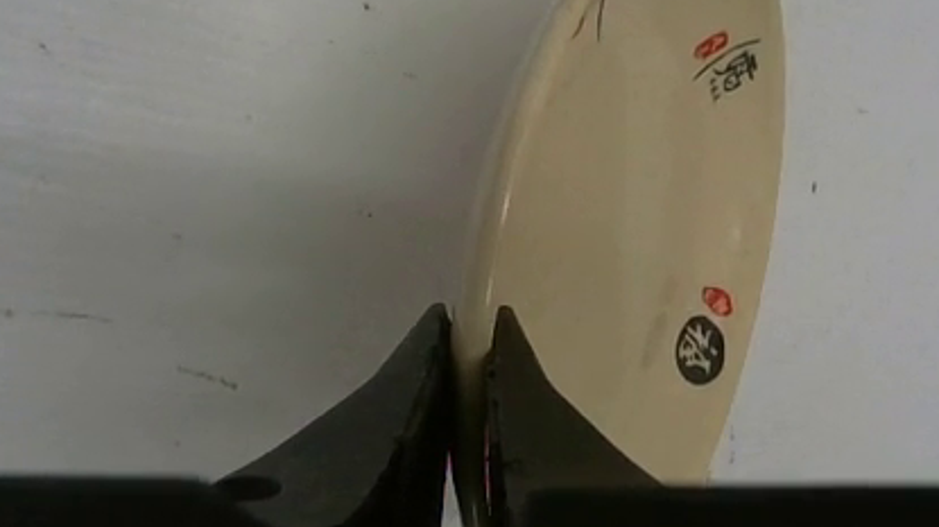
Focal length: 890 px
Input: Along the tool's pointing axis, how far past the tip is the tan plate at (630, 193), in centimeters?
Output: 4.6 centimeters
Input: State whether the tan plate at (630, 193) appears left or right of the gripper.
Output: right
